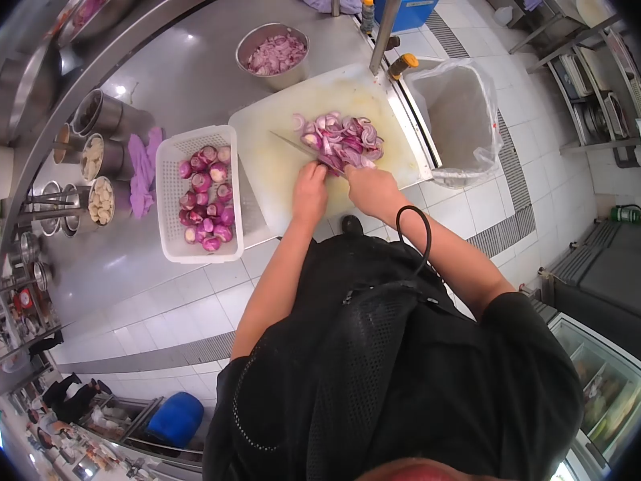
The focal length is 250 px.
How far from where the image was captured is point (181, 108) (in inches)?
22.11

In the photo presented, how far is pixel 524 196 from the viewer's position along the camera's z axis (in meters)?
1.291

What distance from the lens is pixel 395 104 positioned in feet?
1.790

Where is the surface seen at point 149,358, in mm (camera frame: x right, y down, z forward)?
(-1502, 1057, 1611)

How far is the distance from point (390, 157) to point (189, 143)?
0.497m

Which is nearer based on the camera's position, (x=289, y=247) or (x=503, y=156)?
(x=289, y=247)

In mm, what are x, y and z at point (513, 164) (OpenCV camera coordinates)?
(1360, -519, 1270)

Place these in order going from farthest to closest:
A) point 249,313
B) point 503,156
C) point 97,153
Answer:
point 503,156
point 97,153
point 249,313

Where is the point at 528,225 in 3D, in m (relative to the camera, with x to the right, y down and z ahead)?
(1.523, -0.100, 1.314)

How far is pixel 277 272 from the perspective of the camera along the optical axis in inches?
17.97

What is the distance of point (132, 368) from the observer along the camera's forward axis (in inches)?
64.95

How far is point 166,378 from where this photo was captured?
5.211 feet

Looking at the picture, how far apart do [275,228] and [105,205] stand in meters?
0.525

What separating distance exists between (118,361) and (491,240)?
11.361ft

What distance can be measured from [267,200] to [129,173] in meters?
0.520

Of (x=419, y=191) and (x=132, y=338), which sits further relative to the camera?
(x=132, y=338)

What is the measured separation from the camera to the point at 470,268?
1.103ft

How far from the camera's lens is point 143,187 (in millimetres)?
565

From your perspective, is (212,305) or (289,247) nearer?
(289,247)

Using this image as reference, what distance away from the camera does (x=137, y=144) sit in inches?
22.09

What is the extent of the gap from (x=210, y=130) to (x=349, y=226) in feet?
3.179

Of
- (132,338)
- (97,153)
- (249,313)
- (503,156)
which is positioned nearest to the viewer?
(249,313)

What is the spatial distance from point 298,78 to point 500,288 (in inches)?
24.28
